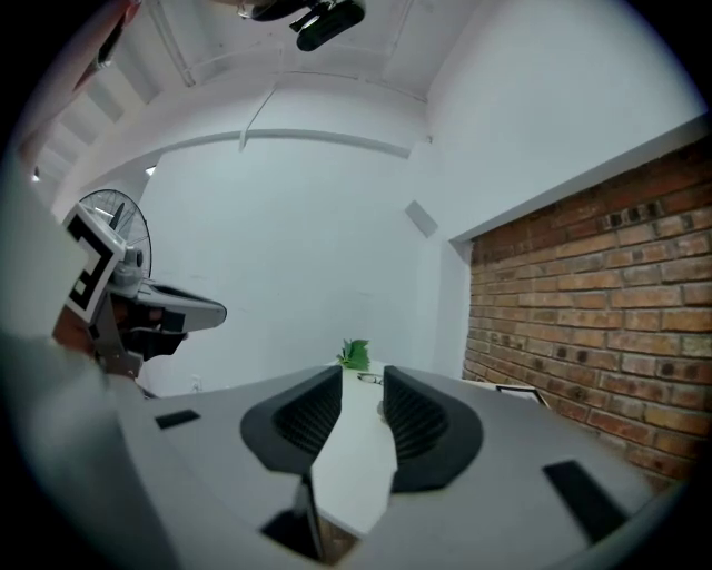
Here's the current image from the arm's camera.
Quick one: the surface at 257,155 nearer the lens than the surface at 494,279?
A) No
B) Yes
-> A)
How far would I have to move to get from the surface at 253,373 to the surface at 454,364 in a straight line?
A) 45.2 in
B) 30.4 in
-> A)
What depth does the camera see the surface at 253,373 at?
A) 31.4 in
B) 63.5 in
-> A)
